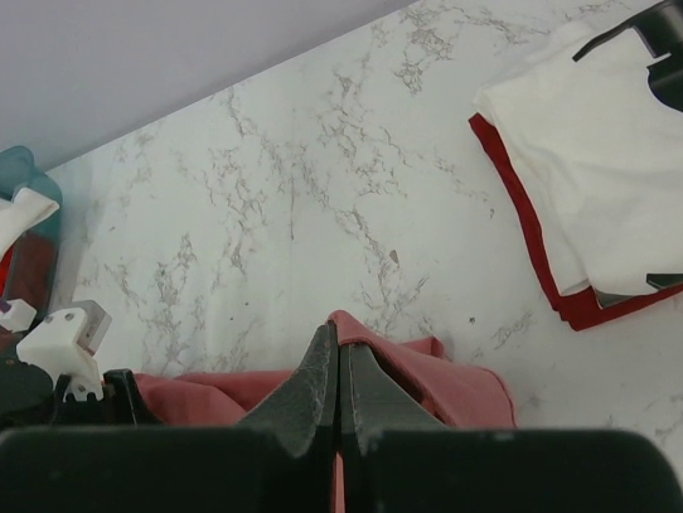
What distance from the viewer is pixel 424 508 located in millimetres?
30

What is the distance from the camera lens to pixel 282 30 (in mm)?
614

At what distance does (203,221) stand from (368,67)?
0.864 ft

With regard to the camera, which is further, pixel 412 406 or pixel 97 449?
pixel 412 406

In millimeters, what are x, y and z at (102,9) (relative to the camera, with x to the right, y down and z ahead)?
(-279, -289, 581)

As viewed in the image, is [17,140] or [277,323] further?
[17,140]

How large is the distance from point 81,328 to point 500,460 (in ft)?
1.29

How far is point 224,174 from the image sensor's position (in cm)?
60.9

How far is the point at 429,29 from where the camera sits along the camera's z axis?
1.790 feet

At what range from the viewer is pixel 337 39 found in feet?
2.01

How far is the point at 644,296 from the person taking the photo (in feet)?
1.03

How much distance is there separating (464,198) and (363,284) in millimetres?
119

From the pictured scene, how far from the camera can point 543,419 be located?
0.34 metres

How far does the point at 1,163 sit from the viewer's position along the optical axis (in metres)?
0.75

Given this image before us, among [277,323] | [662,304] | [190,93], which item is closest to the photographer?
[662,304]

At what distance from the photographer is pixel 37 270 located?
2.190ft

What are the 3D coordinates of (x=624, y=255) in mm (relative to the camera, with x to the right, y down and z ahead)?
(166, -1, 284)

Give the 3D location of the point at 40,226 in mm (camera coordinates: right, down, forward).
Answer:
(-435, -44, 713)

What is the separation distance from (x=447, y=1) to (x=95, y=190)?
554 mm

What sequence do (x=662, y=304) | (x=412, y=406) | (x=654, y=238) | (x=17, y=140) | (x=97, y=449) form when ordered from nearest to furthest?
(x=97, y=449) < (x=412, y=406) < (x=654, y=238) < (x=662, y=304) < (x=17, y=140)

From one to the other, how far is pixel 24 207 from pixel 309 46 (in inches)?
16.53

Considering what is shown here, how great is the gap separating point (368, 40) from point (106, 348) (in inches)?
18.89

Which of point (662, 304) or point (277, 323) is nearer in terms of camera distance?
point (662, 304)
